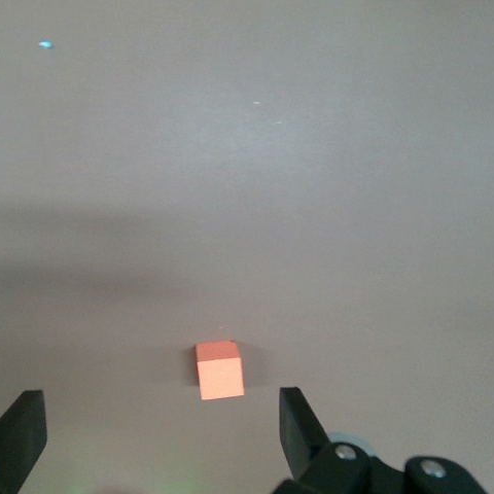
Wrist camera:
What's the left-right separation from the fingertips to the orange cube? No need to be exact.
Right 55mm
